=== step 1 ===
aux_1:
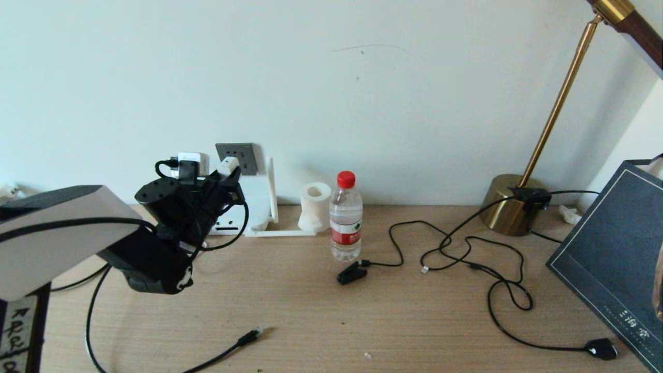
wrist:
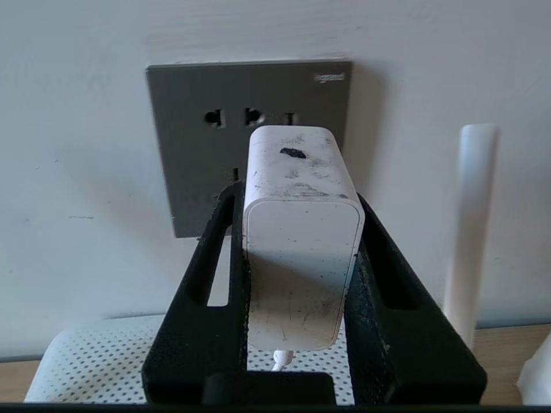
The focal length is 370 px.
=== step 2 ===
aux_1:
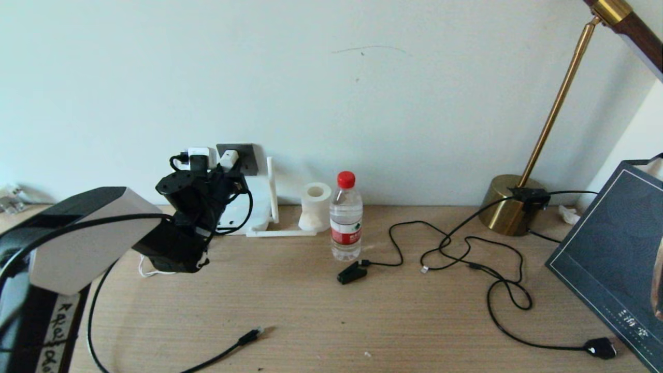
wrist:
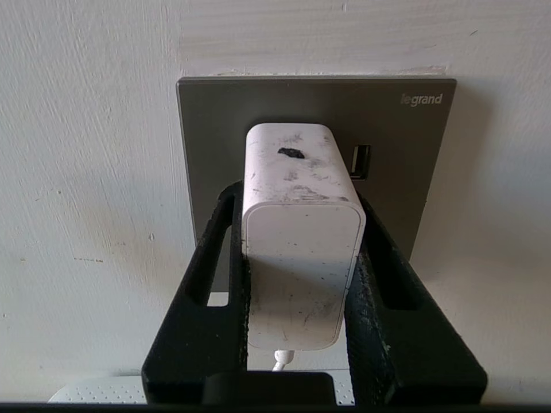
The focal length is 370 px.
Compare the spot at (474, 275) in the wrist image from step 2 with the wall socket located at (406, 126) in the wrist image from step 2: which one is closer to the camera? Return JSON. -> {"answer": "wall socket located at (406, 126) in the wrist image from step 2"}
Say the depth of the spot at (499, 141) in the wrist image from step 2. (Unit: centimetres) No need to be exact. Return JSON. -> {"answer_cm": 15}
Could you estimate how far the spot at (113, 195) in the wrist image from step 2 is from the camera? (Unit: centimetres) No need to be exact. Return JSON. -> {"answer_cm": 15}
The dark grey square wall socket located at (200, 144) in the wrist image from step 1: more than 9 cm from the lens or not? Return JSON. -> {"answer": true}
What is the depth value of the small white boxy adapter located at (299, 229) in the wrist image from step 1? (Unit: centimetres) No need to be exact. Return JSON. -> {"answer_cm": 10}
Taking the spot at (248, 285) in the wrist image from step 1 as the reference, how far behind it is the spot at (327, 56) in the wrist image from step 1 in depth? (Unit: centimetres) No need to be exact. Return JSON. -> {"answer_cm": 8}
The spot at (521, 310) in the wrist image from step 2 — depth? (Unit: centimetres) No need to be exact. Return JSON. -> {"answer_cm": 19}
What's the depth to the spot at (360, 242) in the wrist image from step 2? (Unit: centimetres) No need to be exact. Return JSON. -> {"answer_cm": 10}
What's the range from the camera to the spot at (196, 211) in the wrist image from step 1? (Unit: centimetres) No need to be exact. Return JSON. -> {"answer_cm": 21}
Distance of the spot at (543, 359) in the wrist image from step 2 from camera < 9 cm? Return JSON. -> {"answer": false}
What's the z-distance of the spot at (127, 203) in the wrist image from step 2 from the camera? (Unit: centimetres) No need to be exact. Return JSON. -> {"answer_cm": 16}
